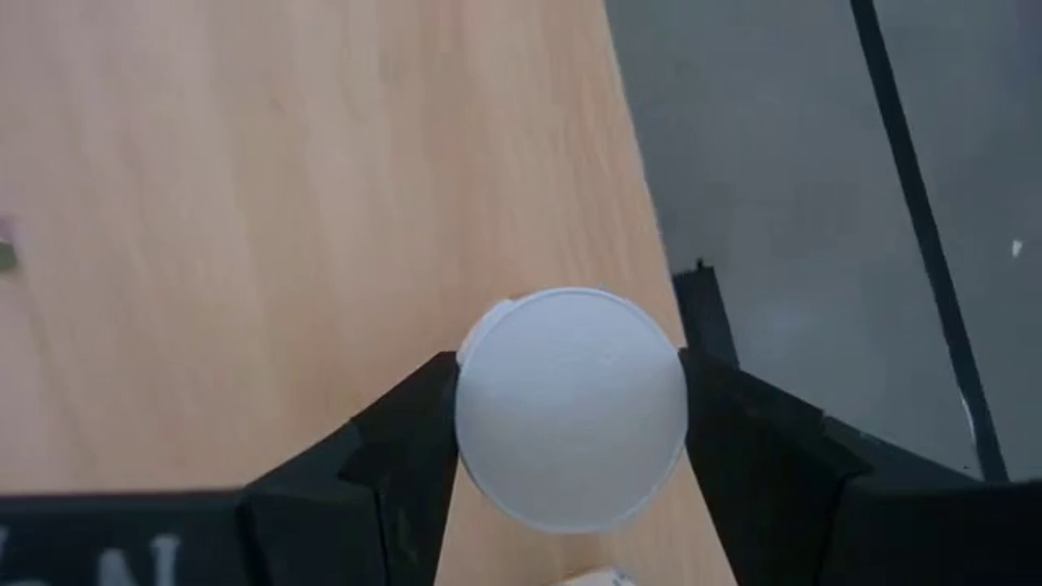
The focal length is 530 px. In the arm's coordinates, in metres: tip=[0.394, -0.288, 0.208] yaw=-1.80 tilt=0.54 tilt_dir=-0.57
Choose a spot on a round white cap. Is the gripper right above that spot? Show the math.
Round white cap: at (573, 388)
Where the gripper would land: (569, 386)
Gap right in the picture ≈ -0.003 m
Gap up in the picture ≈ -0.001 m
Picture right, in the arm's axes = (cos(yaw), sin(yaw)) = (cos(-1.80), sin(-1.80)) = (-0.227, -0.974)
Picture up, in the arm's axes = (-sin(yaw), cos(yaw)) = (0.974, -0.227)
Move = gap right * picture right + gap up * picture up = -0.003 * (-0.227, -0.974) + (-0.001) * (0.974, -0.227) = (0.000, 0.003) m
Target = tip + move = (0.394, -0.288) + (0.000, 0.003) = (0.394, -0.285) m
Distance to move = sqrt(0.000^2 + 0.003^2) = 0.003 m
Lined up (within 0.02 m)? 0.003 < 0.02, so yes
